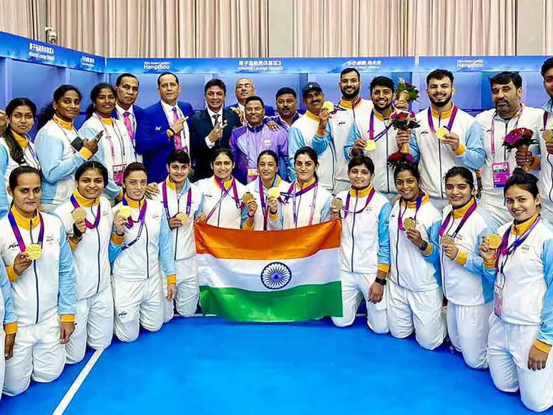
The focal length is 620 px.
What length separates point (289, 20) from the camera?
13.8 meters

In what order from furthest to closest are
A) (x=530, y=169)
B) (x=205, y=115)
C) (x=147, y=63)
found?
(x=147, y=63)
(x=205, y=115)
(x=530, y=169)

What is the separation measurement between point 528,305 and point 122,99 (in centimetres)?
454

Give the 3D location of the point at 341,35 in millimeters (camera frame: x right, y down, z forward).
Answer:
(1455, -3857, 14019)

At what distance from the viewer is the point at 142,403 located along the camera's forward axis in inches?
168

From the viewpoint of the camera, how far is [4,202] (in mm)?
5089

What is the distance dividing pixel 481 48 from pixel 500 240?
35.4 ft

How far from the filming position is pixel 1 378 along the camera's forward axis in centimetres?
401

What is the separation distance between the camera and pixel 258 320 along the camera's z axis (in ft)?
19.7

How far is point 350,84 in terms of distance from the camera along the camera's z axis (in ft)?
20.7

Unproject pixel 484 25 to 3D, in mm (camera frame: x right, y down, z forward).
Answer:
(4617, -4045, 14028)

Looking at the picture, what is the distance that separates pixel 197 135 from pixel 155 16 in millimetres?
7568

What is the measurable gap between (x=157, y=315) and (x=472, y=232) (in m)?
2.90

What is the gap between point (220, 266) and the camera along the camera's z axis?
601cm

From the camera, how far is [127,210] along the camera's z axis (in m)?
5.20

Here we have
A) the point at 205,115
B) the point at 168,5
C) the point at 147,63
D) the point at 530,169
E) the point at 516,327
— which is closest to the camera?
the point at 516,327

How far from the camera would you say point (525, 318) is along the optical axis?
4262mm

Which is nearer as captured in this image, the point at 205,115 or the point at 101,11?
the point at 205,115

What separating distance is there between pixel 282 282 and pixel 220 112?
2.41 metres

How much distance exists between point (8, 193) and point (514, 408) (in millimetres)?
4170

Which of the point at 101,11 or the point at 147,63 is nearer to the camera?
the point at 147,63

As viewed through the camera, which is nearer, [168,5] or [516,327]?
[516,327]

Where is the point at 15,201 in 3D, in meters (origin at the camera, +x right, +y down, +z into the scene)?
(-1.86, -0.04, 4.36)
